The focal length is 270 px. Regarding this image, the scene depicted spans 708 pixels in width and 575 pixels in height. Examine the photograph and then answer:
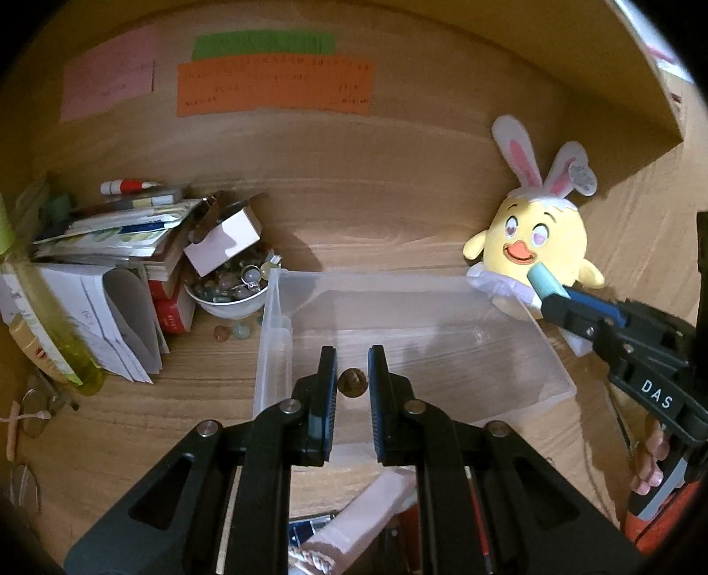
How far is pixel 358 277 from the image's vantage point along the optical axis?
251mm

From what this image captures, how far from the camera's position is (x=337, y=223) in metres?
0.333

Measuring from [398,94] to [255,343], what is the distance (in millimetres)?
311

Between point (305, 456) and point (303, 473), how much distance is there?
6.00 inches

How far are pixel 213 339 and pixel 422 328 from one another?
237 millimetres

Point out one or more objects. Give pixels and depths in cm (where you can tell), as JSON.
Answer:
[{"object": "small round brownish ball", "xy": [352, 384], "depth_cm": 11.9}, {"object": "soft yellow chick toy", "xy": [536, 247], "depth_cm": 27.2}, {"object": "wood-grain tabletop", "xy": [398, 212], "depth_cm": 34.3}, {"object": "small open cardboard box", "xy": [224, 240], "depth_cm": 23.0}, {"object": "round white bowl", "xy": [228, 300], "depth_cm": 23.8}, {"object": "clear plastic bin", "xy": [443, 354]}]

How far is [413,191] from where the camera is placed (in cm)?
32.8

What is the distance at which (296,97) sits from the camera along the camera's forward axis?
8.86 inches

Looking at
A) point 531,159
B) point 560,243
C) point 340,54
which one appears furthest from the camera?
point 531,159

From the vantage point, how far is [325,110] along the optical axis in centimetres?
24.1

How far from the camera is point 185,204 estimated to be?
0.665ft

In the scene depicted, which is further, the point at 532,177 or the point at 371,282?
the point at 532,177

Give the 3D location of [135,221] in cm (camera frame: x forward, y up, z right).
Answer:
(16.7, 5.3, -18.1)

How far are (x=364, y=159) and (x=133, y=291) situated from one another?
10.70 inches

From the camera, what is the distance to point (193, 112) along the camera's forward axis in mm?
201

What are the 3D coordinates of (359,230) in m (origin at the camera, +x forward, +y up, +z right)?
(0.346, 0.072, 0.009)

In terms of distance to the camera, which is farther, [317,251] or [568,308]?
[317,251]

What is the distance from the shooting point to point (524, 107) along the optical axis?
0.264m
